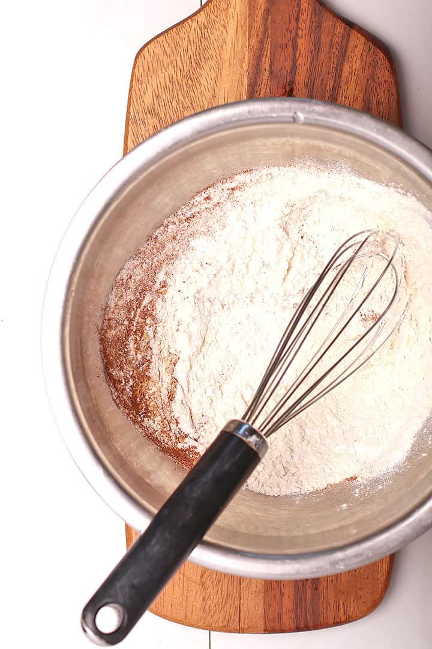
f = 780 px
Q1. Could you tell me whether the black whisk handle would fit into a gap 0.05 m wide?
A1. yes

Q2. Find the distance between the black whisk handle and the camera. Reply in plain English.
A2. Roughly 0.333 m.

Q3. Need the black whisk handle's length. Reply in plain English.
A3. I'd say 0.114 m.

